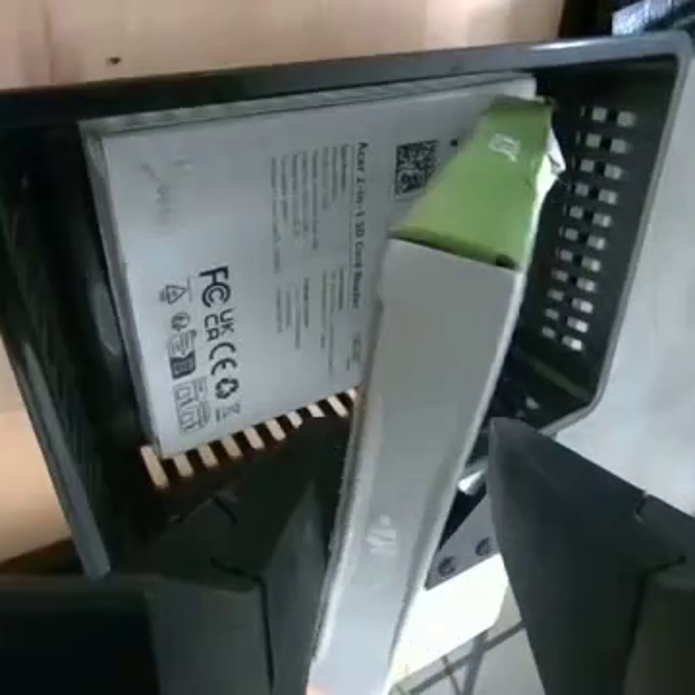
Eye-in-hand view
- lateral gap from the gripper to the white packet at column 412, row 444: Left: 0.4 centimetres.
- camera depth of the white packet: 8.0 centimetres.
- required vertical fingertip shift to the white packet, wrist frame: Up: 1.5 centimetres.
